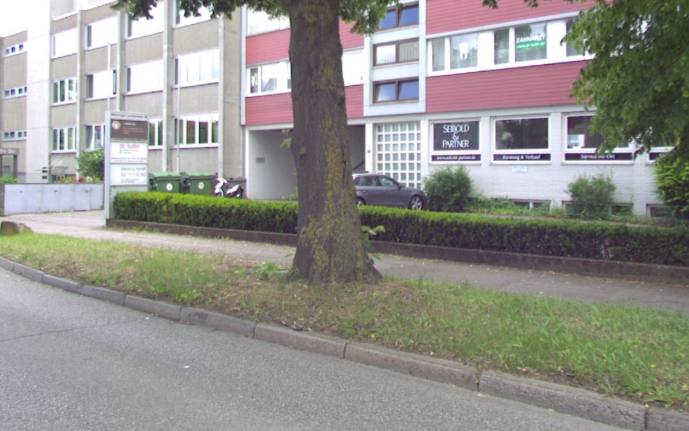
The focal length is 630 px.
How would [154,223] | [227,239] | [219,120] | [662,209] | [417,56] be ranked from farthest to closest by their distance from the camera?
[219,120] → [417,56] → [662,209] → [154,223] → [227,239]

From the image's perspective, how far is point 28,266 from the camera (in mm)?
10619

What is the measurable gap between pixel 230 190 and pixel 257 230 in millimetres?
16829

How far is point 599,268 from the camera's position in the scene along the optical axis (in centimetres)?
911

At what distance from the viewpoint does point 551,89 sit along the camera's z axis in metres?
21.5

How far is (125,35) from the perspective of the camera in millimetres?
37156

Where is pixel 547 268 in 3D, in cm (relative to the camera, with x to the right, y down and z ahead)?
(303, 76, 961)

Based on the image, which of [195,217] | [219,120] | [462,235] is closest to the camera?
[462,235]

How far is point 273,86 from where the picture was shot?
101ft

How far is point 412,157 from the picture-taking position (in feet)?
84.3

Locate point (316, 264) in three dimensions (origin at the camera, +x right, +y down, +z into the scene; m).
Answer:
(-0.48, 0.79, 10.82)

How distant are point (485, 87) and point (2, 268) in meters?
17.3

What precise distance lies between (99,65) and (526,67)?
28.0 m

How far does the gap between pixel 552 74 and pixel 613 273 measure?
14038 mm

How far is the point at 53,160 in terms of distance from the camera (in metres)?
43.6

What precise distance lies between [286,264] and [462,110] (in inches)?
583

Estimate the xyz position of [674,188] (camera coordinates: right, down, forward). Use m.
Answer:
(9.45, -0.76, 18.38)

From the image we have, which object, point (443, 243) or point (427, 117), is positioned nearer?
point (443, 243)

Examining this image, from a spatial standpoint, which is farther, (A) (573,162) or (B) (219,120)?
(B) (219,120)

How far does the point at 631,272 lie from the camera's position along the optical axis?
886 cm

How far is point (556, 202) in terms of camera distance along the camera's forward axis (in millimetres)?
21850

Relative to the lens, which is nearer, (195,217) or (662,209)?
(195,217)

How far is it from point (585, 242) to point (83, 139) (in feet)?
123
